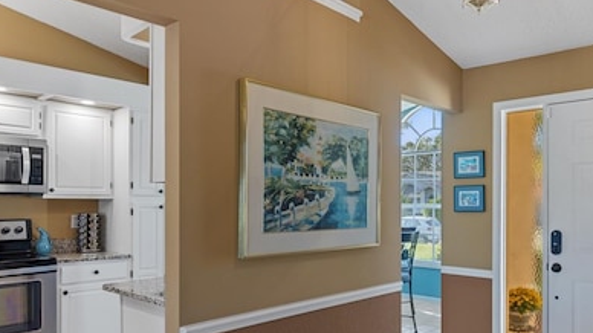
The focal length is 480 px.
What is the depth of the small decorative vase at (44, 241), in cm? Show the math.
Endpoints: (43, 227), (43, 256)
Actual span: about 23.6 cm
Span in pixels = 256 - 227 = 29 px
Depth = focal length * actual span / span in pixels = 480 * 23.6 / 29 = 390.6 cm
